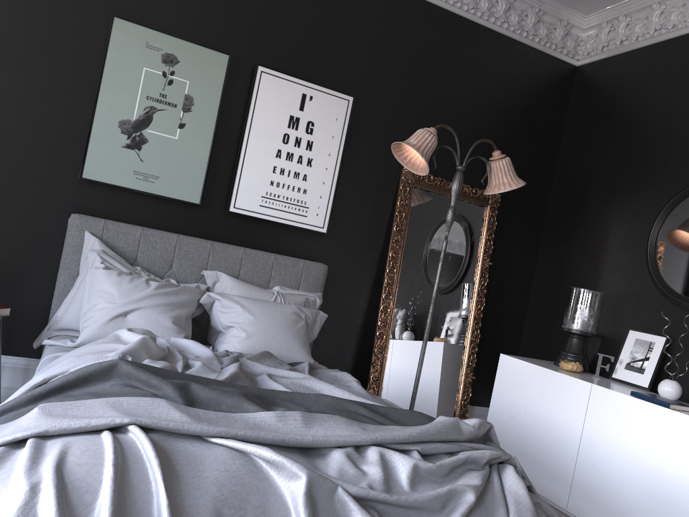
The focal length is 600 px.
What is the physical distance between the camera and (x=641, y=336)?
4.31 metres

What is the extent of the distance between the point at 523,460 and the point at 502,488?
2.33 m

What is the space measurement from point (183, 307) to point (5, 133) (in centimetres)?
155

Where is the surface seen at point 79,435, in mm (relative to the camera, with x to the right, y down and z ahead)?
(-787, 488, 1768)

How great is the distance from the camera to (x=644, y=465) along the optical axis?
343 cm

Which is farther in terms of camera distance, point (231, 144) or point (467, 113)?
point (467, 113)

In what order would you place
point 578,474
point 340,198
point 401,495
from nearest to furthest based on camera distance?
point 401,495, point 578,474, point 340,198

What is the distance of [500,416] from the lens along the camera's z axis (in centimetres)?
456

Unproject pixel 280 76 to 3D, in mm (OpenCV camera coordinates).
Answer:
(-458, -1396, 4295)

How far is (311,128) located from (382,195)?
79cm

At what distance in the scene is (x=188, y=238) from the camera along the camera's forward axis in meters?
4.03

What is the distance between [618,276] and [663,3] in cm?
213

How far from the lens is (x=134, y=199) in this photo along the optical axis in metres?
4.01

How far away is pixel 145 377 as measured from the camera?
2.10 meters

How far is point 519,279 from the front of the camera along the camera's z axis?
538cm

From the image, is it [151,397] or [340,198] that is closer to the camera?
[151,397]

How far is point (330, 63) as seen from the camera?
4491mm

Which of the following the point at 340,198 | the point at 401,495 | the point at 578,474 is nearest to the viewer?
the point at 401,495

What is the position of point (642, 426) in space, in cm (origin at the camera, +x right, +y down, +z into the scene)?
(174, 91, 348)

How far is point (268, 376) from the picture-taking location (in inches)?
111

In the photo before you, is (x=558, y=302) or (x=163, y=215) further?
(x=558, y=302)

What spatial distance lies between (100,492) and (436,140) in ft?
10.4

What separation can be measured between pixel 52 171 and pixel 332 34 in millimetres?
2209
